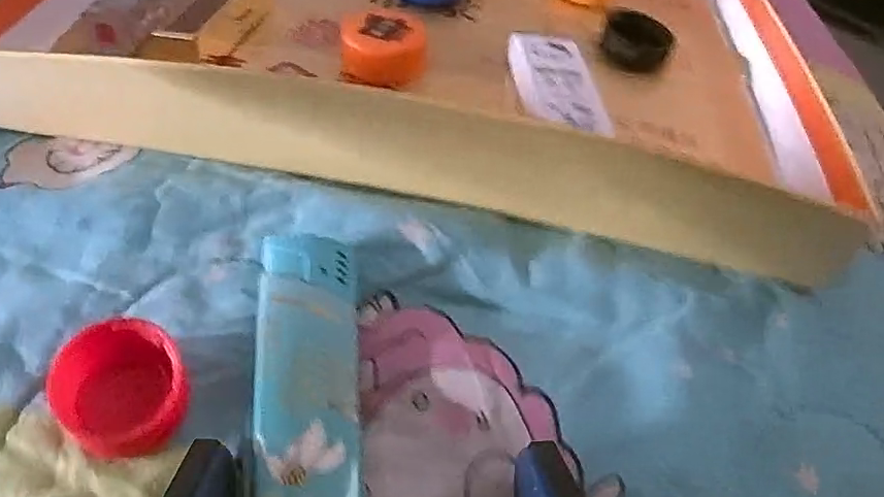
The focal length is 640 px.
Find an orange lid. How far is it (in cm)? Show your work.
Pixel: (382, 45)
Endpoints: (341, 48), (426, 48)
Span in the image = 426 − 341 = 85 px
Real span ≈ 2.8 cm
Distance from the camera = focal length × real span / span in the image = 640 × 2.8 / 85 = 21.1 cm
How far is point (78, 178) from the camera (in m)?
0.174
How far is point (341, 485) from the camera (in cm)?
11.3
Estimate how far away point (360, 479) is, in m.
0.117
